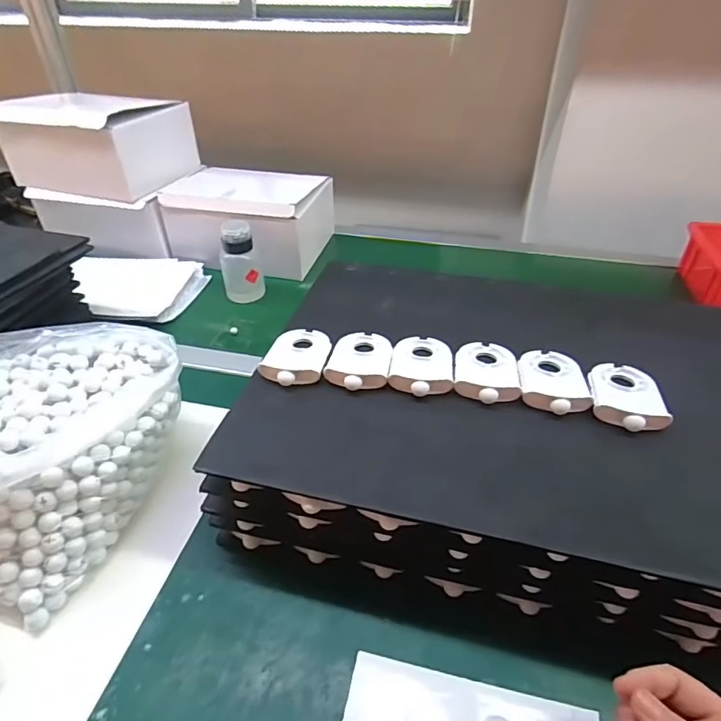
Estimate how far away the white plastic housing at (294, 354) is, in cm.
47.7
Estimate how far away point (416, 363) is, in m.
0.46
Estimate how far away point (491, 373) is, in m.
0.45
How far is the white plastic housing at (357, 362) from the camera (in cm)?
47.2
